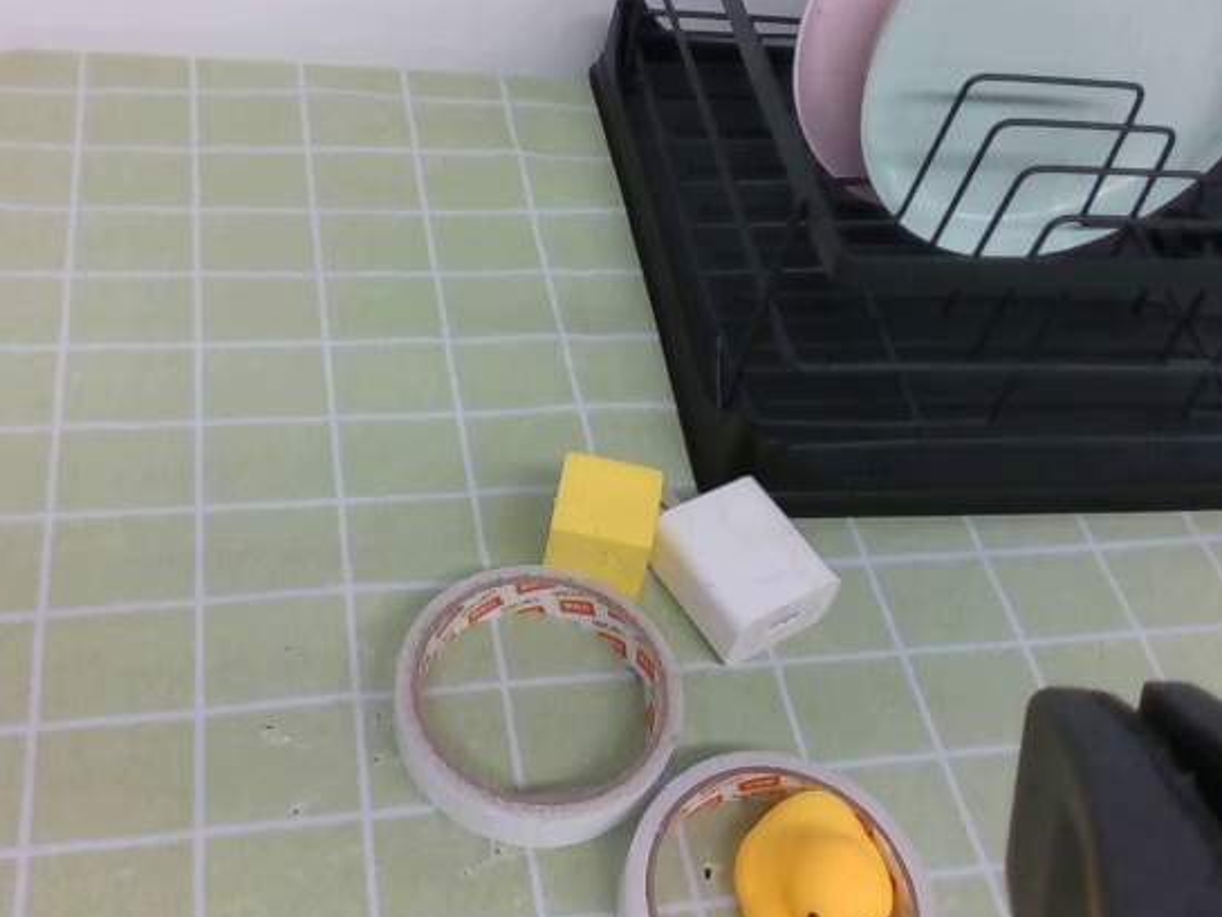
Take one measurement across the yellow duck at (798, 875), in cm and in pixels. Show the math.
True size ≈ 4.7 cm
Edges: (734, 875), (891, 875)
Size in pixels = 891 − 734 = 157 px
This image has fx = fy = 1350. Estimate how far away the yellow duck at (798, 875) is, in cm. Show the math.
Distance = focal length × true size / size in pixels = 1350 × 4.7 / 157 = 40.4 cm
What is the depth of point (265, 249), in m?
0.58
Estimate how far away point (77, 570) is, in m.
0.46
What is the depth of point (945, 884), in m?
0.44
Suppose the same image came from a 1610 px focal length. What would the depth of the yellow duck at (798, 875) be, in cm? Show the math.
Distance = focal length × true size / size in pixels = 1610 × 4.7 / 157 = 48.2 cm
